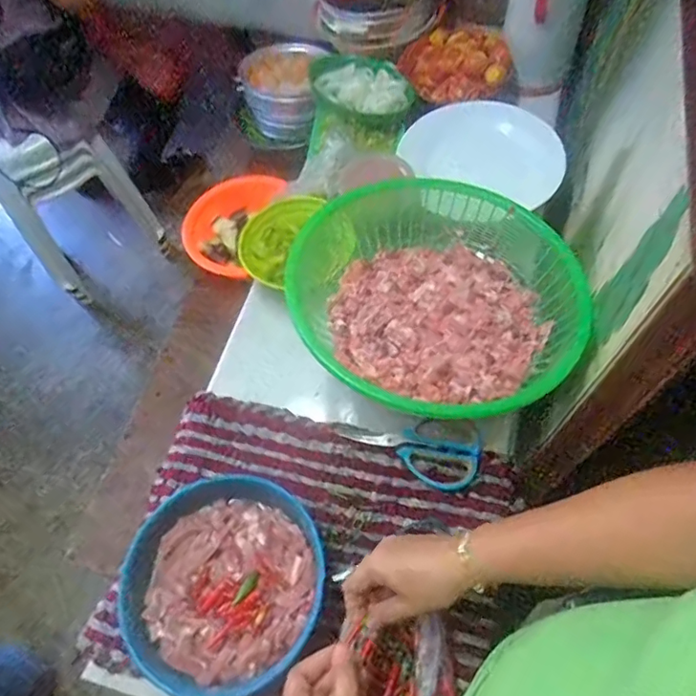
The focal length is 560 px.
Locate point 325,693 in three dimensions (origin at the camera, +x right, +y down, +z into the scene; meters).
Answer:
(-0.019, 0.300, 0.483)

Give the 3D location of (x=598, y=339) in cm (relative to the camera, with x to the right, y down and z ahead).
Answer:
(26.8, -0.9, 59.5)

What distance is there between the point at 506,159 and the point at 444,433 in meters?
0.481

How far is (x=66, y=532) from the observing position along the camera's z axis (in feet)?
4.794

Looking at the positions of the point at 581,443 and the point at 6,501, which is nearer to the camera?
the point at 581,443

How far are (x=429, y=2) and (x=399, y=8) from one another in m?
0.052

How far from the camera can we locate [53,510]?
1.480 meters

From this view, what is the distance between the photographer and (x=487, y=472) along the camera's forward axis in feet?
2.216

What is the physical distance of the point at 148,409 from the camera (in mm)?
1112

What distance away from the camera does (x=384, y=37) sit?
97.8cm

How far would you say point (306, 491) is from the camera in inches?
27.23

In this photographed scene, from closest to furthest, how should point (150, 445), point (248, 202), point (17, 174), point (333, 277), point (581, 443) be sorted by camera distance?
point (581, 443), point (333, 277), point (150, 445), point (248, 202), point (17, 174)

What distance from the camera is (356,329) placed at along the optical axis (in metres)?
0.661

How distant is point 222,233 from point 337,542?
2.632 feet

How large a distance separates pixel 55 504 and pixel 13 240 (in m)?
0.918

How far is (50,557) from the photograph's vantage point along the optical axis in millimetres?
1459

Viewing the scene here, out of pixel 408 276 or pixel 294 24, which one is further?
pixel 294 24

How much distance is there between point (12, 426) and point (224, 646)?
125.7 cm

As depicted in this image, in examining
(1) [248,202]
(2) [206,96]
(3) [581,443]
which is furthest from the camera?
(2) [206,96]

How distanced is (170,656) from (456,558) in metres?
0.321

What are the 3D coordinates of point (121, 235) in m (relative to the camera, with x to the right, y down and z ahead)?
(-0.716, -0.356, 1.763)

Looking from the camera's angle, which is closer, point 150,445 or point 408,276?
point 408,276

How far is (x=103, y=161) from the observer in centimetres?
150.2
